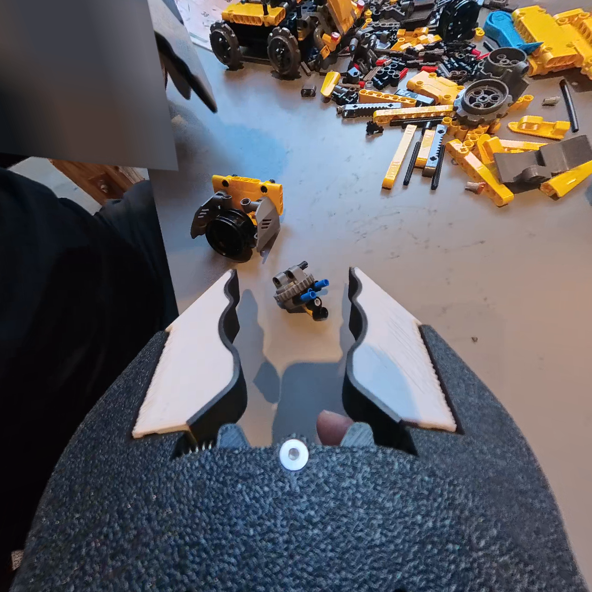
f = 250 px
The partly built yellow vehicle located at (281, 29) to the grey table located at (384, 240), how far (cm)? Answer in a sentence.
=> The partly built yellow vehicle located at (281, 29) and the grey table located at (384, 240) sit about 27.3 centimetres from each other.
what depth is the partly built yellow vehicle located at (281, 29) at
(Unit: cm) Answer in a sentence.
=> The partly built yellow vehicle located at (281, 29) sits 26.9 centimetres from the camera.
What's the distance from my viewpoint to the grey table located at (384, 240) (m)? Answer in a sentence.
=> The estimated depth of the grey table located at (384, 240) from the camera is 0.185 metres.
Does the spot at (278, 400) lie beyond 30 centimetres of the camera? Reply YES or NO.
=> NO
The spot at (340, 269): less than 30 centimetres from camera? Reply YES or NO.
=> YES
